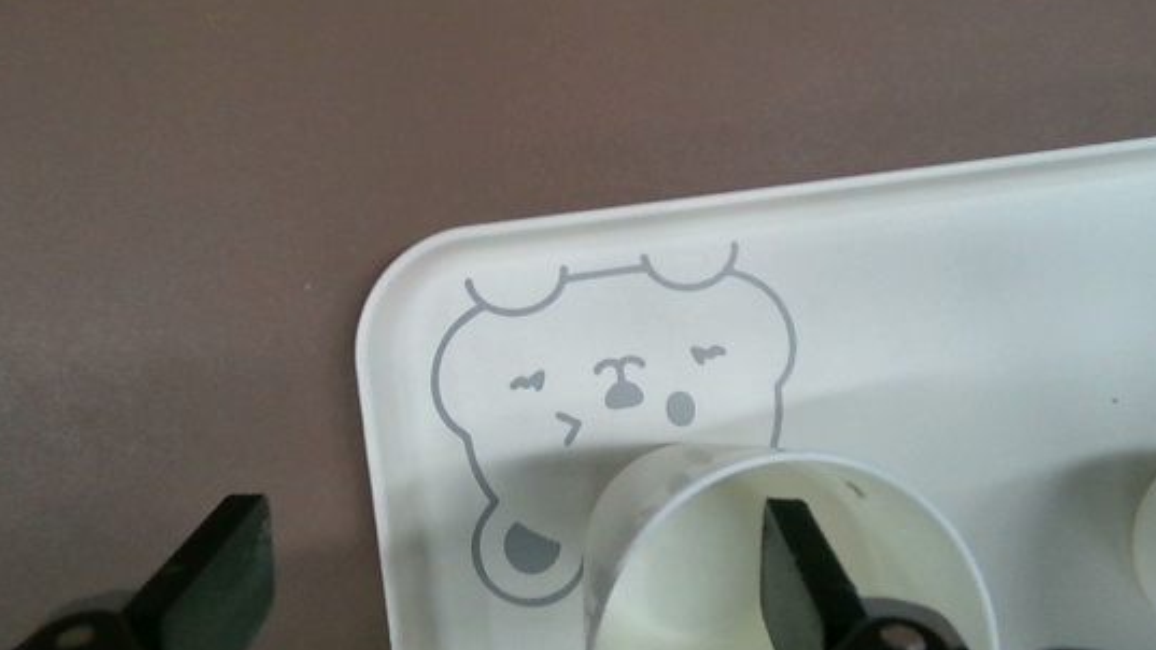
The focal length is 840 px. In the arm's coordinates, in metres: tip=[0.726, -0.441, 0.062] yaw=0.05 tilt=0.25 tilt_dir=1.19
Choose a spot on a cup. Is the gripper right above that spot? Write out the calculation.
Cup: at (679, 648)
Spot straight below the gripper: (507, 491)
Error right in the image ~ 0.047 m
Error up in the image ~ -0.044 m
Image right, in the arm's axes = (cos(yaw), sin(yaw)) = (cos(0.05), sin(0.05)) = (0.999, 0.050)
Image up, in the arm's axes = (-sin(yaw), cos(yaw)) = (-0.050, 0.999)
Move = error right * image right + error up * image up = 0.047 * (0.999, 0.050) + (-0.044) * (-0.050, 0.999) = (0.049, -0.042) m
Target = tip + move = (0.726, -0.441) + (0.049, -0.042) = (0.775, -0.483) m
Distance to move = sqrt(0.049**2 + (-0.042)**2) = 0.065 m
Lined up (within 0.02 m)? 0.065 >= 0.02, so no
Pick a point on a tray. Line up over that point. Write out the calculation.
Tray: at (1014, 332)
Spot straight below the gripper: (507, 491)
Error right in the image ~ 0.151 m
Error up in the image ~ 0.039 m
Image right, in the arm's axes = (cos(yaw), sin(yaw)) = (cos(0.05), sin(0.05)) = (0.999, 0.050)
Image up, in the arm's axes = (-sin(yaw), cos(yaw)) = (-0.050, 0.999)
Move = error right * image right + error up * image up = 0.151 * (0.999, 0.050) + 0.039 * (-0.050, 0.999) = (0.149, 0.047) m
Target = tip + move = (0.726, -0.441) + (0.149, 0.047) = (0.875, -0.394) m
Distance to move = sqrt(0.149**2 + 0.047**2) = 0.156 m
Lined up before moving (within 0.02 m)? 0.156 >= 0.02, so no
